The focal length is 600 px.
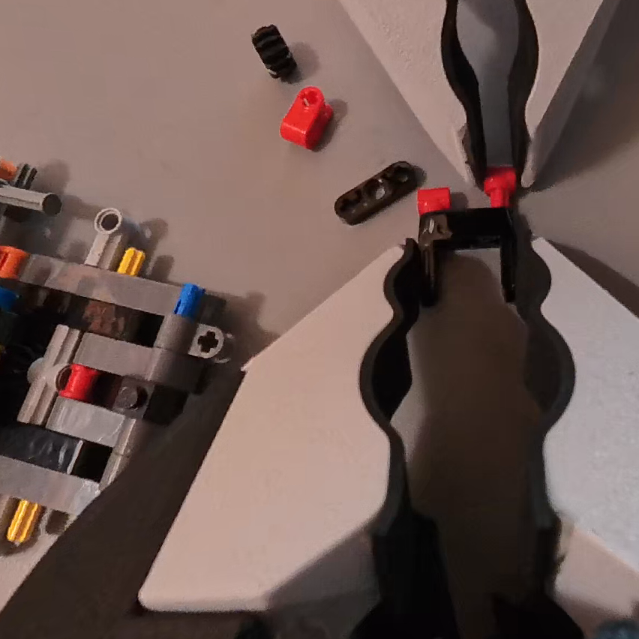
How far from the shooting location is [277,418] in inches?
3.51

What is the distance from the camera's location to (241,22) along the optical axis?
0.633 feet

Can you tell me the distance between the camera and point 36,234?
19.2 cm

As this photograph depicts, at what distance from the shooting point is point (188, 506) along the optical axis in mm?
79

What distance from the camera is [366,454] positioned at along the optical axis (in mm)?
80

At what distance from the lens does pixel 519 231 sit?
143mm
